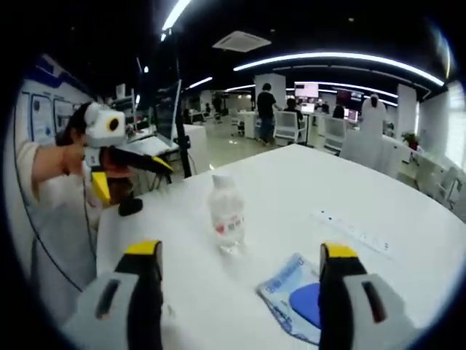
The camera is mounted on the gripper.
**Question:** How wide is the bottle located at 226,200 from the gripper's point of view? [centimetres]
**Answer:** Just about 5.5 centimetres.

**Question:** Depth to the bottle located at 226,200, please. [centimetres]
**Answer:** That's 23.8 centimetres.

